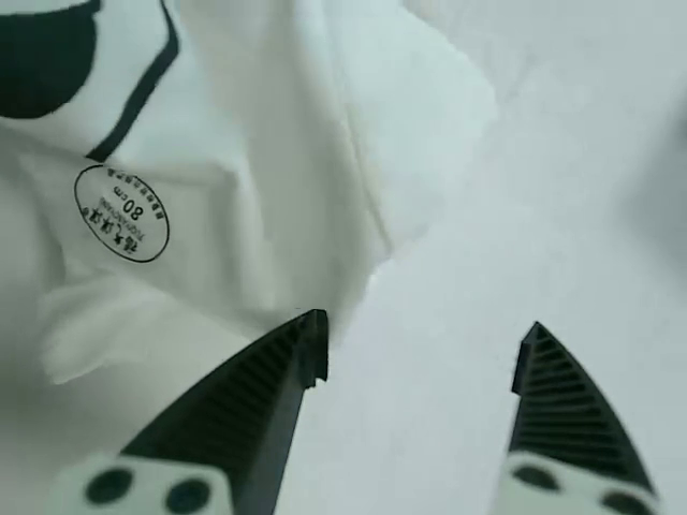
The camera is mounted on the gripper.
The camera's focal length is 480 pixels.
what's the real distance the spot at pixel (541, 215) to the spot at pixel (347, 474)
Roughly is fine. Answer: The distance separating the spot at pixel (541, 215) and the spot at pixel (347, 474) is roughly 13 cm.
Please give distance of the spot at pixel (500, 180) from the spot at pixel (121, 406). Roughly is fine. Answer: The actual distance between the spot at pixel (500, 180) and the spot at pixel (121, 406) is close to 17 cm.
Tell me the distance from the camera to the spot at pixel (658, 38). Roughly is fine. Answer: In this image, the depth of the spot at pixel (658, 38) is roughly 18 cm.
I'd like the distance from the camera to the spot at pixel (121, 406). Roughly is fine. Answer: The spot at pixel (121, 406) has a depth from the camera of 19 cm.
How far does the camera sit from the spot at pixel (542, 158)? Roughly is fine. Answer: In camera coordinates, the spot at pixel (542, 158) has a depth of 19 cm.
